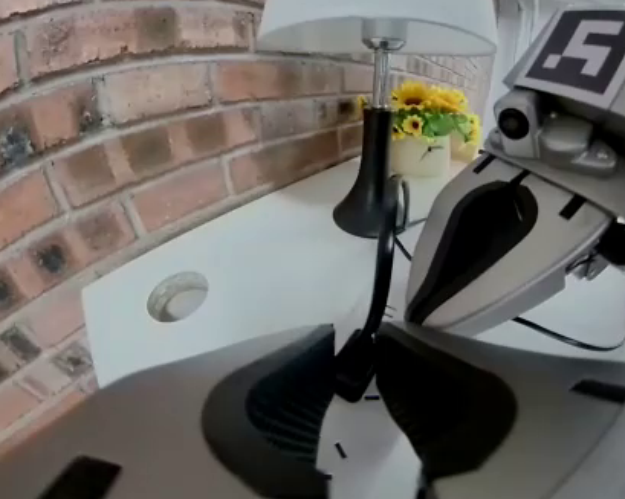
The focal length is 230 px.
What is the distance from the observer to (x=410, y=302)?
0.371 feet

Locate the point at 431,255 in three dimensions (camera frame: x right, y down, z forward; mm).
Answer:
(65, 5, 117)

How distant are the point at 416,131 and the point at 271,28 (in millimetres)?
266

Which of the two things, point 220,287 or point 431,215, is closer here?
point 431,215

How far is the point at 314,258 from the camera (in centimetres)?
23.1

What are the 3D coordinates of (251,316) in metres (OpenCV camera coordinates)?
(-0.049, 0.054, 0.184)

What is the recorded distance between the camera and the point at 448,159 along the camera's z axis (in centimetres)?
35.7

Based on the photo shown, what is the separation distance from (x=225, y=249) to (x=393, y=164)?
0.315 meters

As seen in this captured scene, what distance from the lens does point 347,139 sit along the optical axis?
43.1 cm

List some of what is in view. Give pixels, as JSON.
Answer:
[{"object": "black plug", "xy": [353, 367]}, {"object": "black cord", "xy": [381, 261]}, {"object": "white power strip", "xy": [364, 487]}]

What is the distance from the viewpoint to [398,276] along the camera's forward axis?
20.2 centimetres

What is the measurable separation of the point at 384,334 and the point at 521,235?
78 millimetres

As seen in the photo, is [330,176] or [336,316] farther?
[330,176]

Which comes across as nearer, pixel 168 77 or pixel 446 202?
pixel 446 202

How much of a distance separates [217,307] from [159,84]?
0.219 m

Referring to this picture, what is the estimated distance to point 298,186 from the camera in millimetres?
361

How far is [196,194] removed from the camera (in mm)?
267

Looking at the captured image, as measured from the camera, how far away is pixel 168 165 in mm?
226
